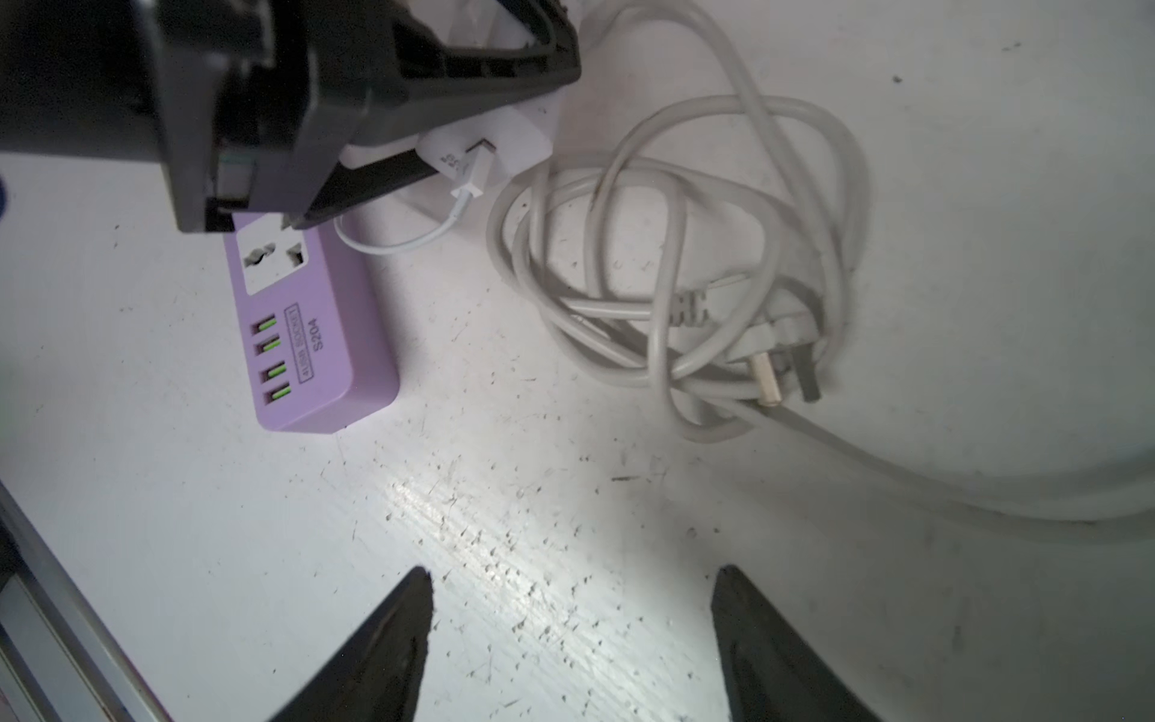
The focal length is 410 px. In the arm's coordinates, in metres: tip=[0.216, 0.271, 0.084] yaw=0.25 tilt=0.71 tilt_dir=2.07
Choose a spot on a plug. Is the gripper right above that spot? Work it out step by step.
Plug: pixel (506, 134)
Spot straight below the gripper: (608, 526)
Offset right in the picture ≈ -0.025 m
Offset up in the picture ≈ 0.126 m
Picture right, in the arm's axes = (cos(yaw), sin(yaw)) = (cos(0.25), sin(0.25)) = (0.969, 0.247)
Picture up, in the arm's axes = (-sin(yaw), cos(yaw)) = (-0.247, 0.969)
Move = offset right * picture right + offset up * picture up = -0.025 * (0.969, 0.247) + 0.126 * (-0.247, 0.969) = (-0.055, 0.116) m
Goal = tip + move = (0.216, 0.271) + (-0.055, 0.116) = (0.161, 0.387) m
Distance to move = sqrt((-0.055)^2 + 0.116^2) = 0.128 m
Lined up (within 0.02 m)? 0.128 >= 0.02, so no
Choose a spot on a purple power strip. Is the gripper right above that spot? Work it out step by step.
Purple power strip: pixel (313, 337)
Spot straight below the gripper: (608, 526)
Offset right in the picture ≈ -0.123 m
Offset up in the picture ≈ 0.073 m
Picture right, in the arm's axes = (cos(yaw), sin(yaw)) = (cos(0.25), sin(0.25)) = (0.969, 0.247)
Picture up, in the arm's axes = (-sin(yaw), cos(yaw)) = (-0.247, 0.969)
Move = offset right * picture right + offset up * picture up = -0.123 * (0.969, 0.247) + 0.073 * (-0.247, 0.969) = (-0.137, 0.040) m
Goal = tip + move = (0.216, 0.271) + (-0.137, 0.040) = (0.079, 0.311) m
Distance to move = sqrt((-0.137)^2 + 0.040^2) = 0.143 m
Lined up (within 0.02 m)? 0.143 >= 0.02, so no
